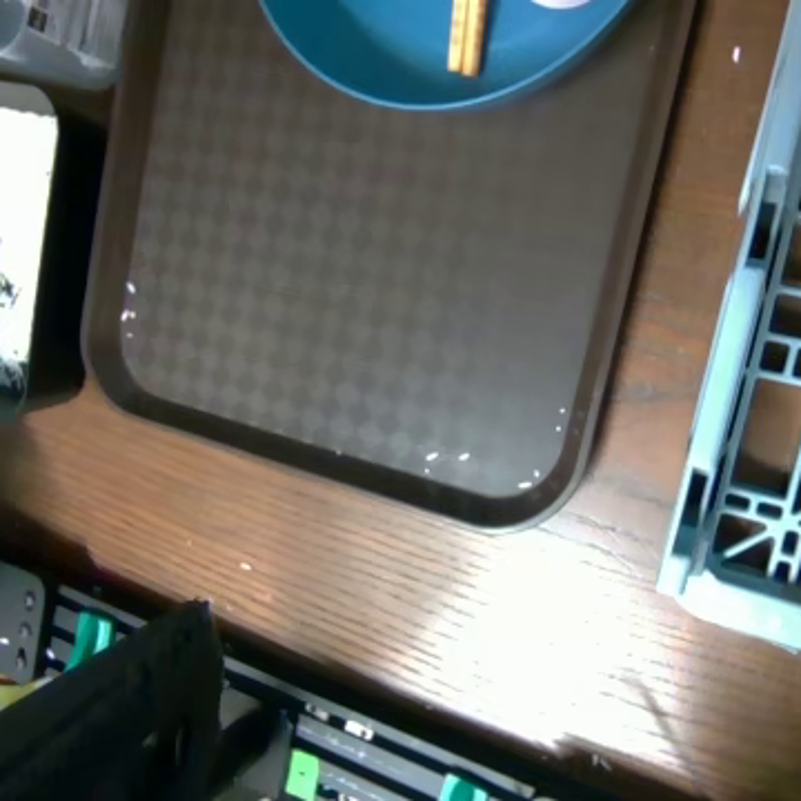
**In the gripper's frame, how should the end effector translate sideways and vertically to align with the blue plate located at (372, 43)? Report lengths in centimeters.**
6.9cm left / 8.3cm up

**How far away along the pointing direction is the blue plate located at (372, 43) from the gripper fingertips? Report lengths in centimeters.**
32.3cm

